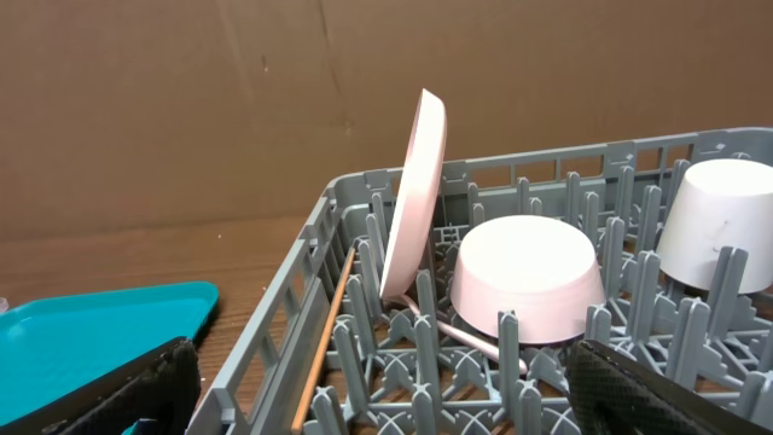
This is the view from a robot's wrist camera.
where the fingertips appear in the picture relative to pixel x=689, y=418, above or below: above
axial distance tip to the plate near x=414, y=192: 18 cm
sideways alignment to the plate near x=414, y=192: 2 cm right
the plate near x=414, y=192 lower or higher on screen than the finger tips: higher
